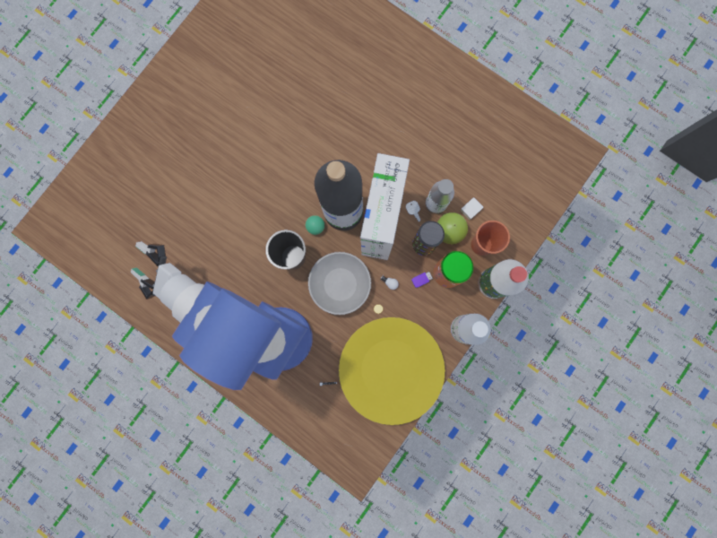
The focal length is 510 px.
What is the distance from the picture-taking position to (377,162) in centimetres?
93.9

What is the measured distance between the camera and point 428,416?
1924 mm

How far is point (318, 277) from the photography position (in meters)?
1.129

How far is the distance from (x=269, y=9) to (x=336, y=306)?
72.7 cm

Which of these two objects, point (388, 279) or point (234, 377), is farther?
point (388, 279)

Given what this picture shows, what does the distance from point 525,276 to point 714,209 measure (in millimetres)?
1529

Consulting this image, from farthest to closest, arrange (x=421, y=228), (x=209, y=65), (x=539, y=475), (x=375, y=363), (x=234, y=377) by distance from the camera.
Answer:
1. (x=539, y=475)
2. (x=209, y=65)
3. (x=375, y=363)
4. (x=421, y=228)
5. (x=234, y=377)

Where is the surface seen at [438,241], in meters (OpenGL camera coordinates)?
(0.159, 0.054, -1.014)

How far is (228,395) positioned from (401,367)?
384 millimetres

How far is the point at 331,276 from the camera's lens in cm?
114.0

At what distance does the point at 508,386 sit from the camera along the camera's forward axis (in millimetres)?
1933

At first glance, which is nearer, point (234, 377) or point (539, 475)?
point (234, 377)

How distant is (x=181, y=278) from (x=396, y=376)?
0.494 metres

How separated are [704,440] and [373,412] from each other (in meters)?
1.528

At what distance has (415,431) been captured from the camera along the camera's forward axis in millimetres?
1918

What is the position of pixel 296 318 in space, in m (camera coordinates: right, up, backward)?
(-0.134, -0.107, -1.099)

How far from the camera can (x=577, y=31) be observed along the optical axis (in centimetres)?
209.1

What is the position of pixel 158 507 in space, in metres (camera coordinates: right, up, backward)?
(-0.745, -0.888, -1.899)

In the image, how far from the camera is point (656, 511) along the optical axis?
1874 mm

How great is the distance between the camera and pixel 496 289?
3.334 ft

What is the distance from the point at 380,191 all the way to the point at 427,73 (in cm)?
42.7

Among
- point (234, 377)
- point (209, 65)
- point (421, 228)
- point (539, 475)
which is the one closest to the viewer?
point (234, 377)
